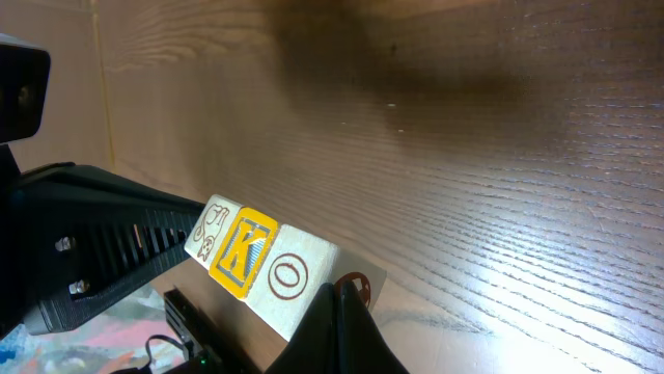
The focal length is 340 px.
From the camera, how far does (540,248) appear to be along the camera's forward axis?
166mm

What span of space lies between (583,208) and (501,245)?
0.141ft

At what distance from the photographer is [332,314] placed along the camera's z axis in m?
0.075

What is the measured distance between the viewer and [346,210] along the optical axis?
0.869 feet

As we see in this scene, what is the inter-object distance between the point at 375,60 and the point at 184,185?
1.332ft

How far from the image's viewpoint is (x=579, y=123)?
14.7 cm

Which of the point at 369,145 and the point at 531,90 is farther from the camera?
the point at 369,145

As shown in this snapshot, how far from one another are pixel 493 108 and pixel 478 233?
0.224 ft

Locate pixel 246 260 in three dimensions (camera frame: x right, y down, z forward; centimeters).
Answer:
(-3.2, 2.8, 12.8)

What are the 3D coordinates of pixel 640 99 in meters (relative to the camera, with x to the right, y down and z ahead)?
(0.123, -0.034, 0.132)

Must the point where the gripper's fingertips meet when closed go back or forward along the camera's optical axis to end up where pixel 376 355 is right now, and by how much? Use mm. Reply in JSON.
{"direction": "back", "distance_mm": 37}

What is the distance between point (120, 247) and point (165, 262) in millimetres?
21

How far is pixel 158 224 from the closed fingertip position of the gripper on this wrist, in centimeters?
10.4

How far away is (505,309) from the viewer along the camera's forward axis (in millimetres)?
183

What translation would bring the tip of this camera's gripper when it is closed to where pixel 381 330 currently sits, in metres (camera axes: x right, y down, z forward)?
(0.040, 0.076, 0.161)

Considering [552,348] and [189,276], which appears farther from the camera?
[189,276]

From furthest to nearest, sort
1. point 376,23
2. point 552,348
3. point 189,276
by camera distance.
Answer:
point 189,276 > point 376,23 > point 552,348

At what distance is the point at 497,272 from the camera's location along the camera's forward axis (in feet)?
0.603

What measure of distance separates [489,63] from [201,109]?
0.364 metres

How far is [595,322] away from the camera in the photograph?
0.153 metres

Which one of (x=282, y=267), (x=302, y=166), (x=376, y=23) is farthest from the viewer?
(x=302, y=166)

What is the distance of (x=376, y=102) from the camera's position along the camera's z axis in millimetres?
228

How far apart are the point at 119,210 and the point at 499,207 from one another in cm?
18.8

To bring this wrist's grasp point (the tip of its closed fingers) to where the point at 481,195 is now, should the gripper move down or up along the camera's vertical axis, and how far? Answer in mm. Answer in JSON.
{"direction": "up", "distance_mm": 29}

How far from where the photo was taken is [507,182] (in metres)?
0.173

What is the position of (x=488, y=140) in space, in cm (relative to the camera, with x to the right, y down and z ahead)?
(8.4, -2.4, 17.7)

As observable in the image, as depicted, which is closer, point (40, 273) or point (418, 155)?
point (40, 273)
